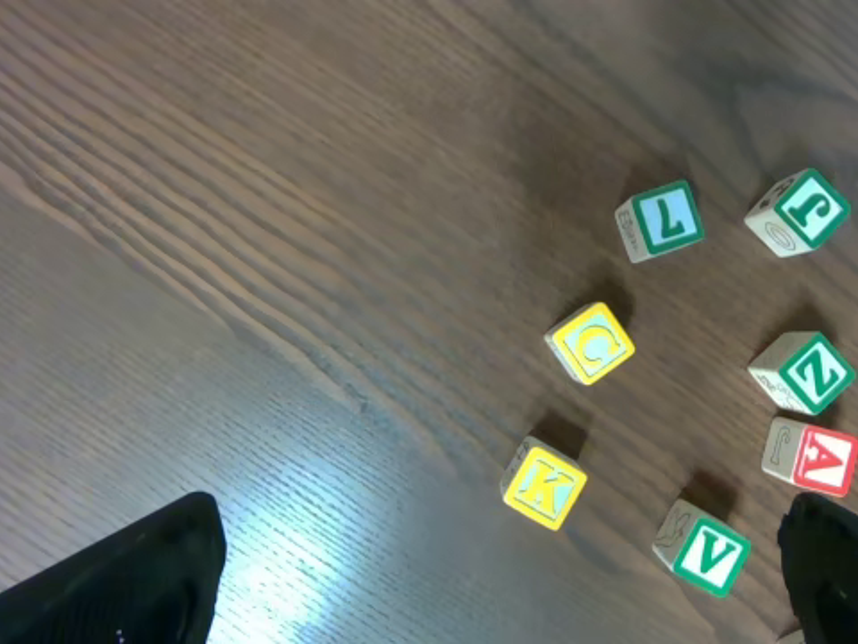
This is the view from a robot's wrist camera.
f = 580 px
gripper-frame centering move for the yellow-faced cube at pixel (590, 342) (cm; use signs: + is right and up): [+4.4, -5.7]
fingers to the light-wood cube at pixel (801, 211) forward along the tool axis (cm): 20.9
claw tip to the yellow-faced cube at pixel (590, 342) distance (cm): 18.7
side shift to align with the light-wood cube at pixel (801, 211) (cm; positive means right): +15.0
